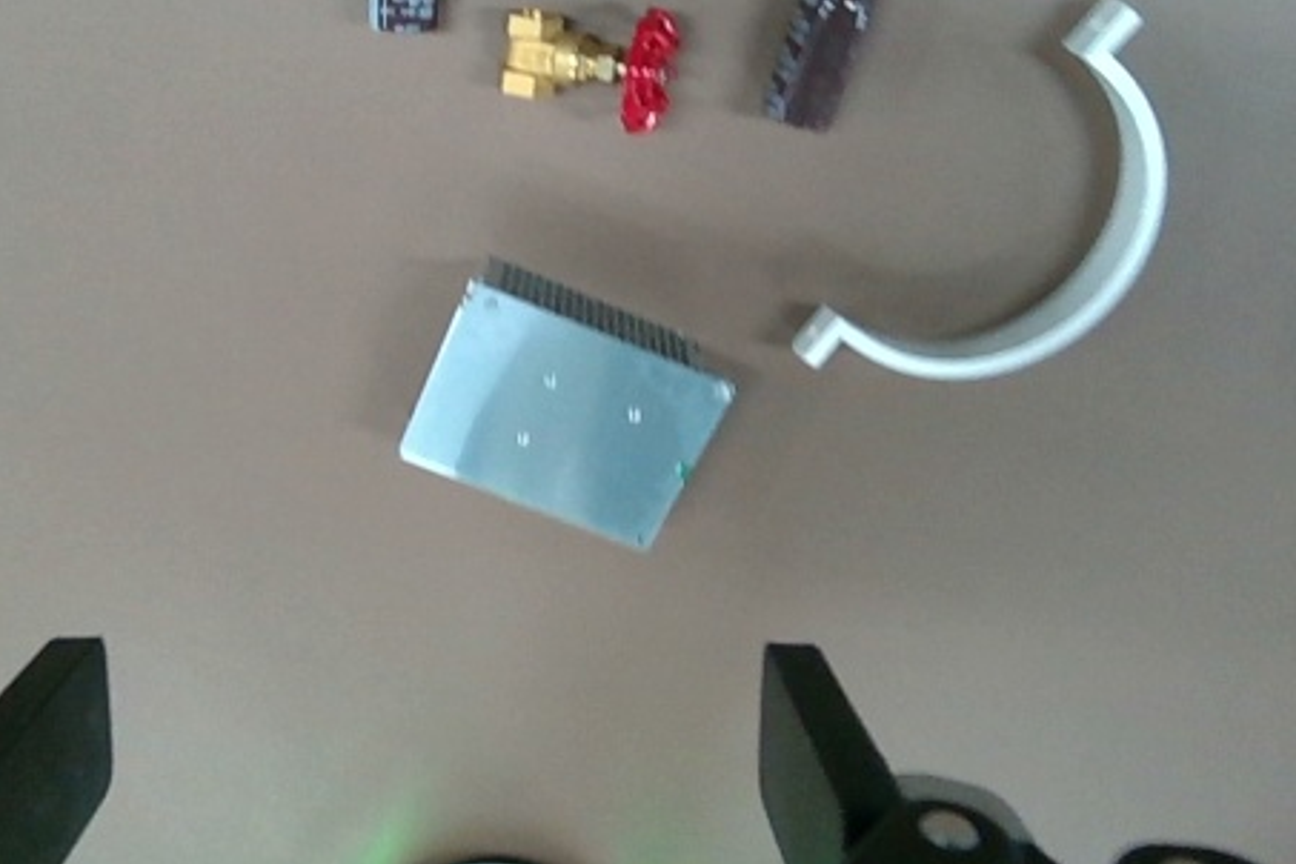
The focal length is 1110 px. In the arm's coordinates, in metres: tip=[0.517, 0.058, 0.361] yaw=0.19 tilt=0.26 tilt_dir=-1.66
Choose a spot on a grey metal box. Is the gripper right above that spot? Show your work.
Grey metal box: pixel (573, 410)
Going straight down, the gripper lands at: (536, 155)
Error right in the picture ≈ 0.017 m
Error up in the picture ≈ -0.112 m
Picture right, in the arm's axes = (cos(yaw), sin(yaw)) = (cos(0.19), sin(0.19)) = (0.982, 0.189)
Picture up, in the arm's axes = (-sin(yaw), cos(yaw)) = (-0.189, 0.982)
Move = error right × picture right + error up × picture up = 0.017 × (0.982, 0.189) + (-0.112) × (-0.189, 0.982) = (0.038, -0.107) m
Goal = tip + move = (0.517, 0.058) + (0.038, -0.107) = (0.555, -0.049) m
Length of the move = √(0.038² + (-0.107)²) = 0.114 m
Lined up (within 0.02 m)? 0.114 ≥ 0.02, so no
